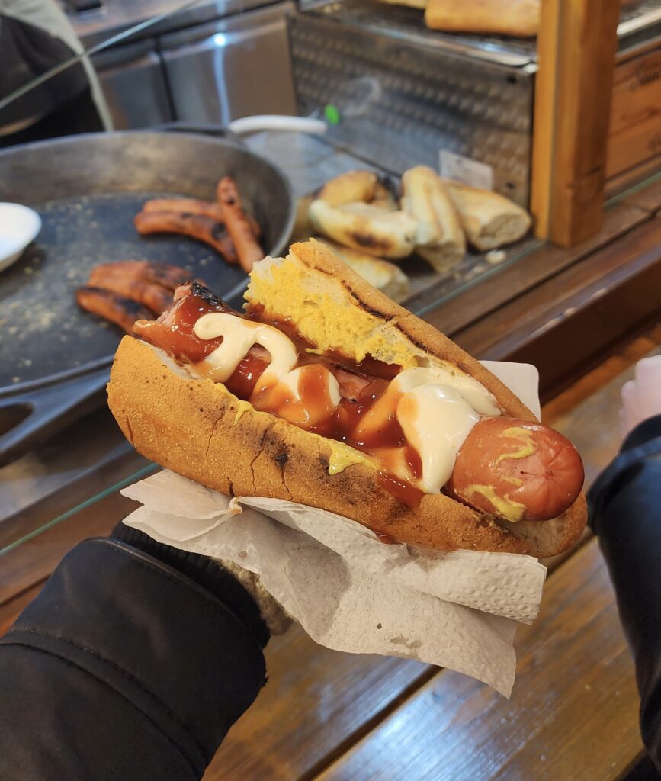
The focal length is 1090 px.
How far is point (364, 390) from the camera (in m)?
0.44
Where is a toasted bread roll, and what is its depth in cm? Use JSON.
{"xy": [296, 451], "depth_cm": 41.8}
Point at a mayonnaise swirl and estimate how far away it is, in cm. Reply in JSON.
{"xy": [409, 392], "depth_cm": 41.7}
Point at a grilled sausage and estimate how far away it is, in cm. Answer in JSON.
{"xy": [517, 469], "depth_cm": 38.0}
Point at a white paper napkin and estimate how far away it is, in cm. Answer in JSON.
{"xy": [362, 572], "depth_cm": 42.1}
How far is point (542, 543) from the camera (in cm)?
42.7
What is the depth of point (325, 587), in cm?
42.2
